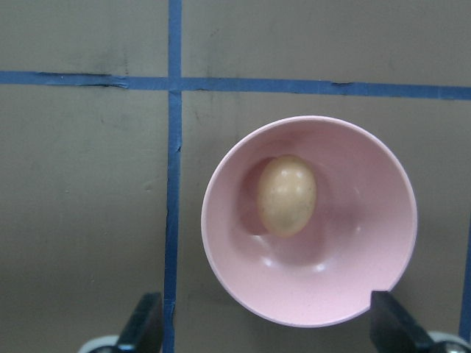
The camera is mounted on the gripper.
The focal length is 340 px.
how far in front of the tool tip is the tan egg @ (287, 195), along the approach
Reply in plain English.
For the fingertips to be even with the tan egg @ (287, 195), the arm must advance 76 mm.

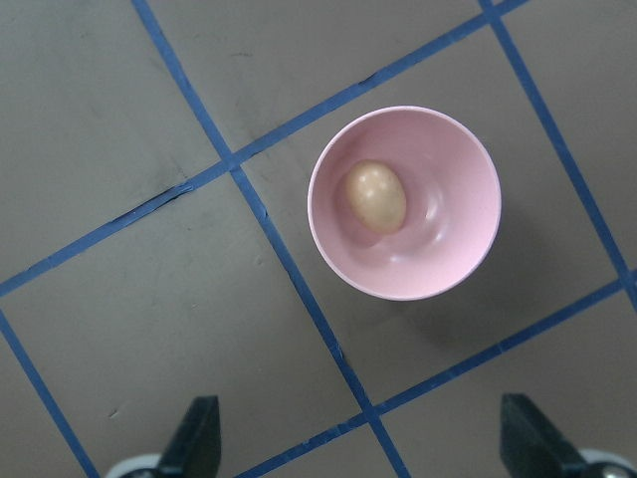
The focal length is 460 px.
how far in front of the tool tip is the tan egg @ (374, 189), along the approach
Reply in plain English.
For the fingertips to be even with the tan egg @ (374, 189), the arm must advance 187 mm.

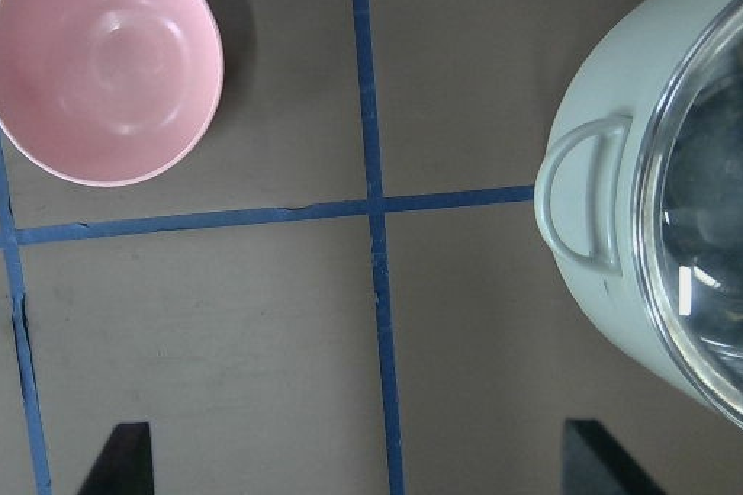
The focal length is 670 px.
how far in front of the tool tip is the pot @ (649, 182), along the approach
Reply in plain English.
For the fingertips to be even with the pot @ (649, 182), the arm must advance 132 mm.

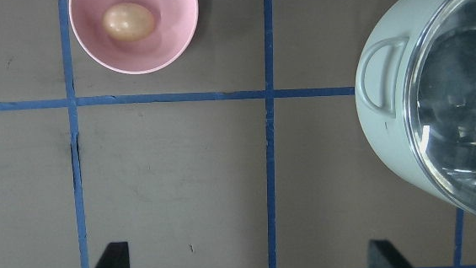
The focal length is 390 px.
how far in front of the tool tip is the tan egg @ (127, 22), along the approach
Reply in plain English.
For the fingertips to be even with the tan egg @ (127, 22), the arm must advance 280 mm.

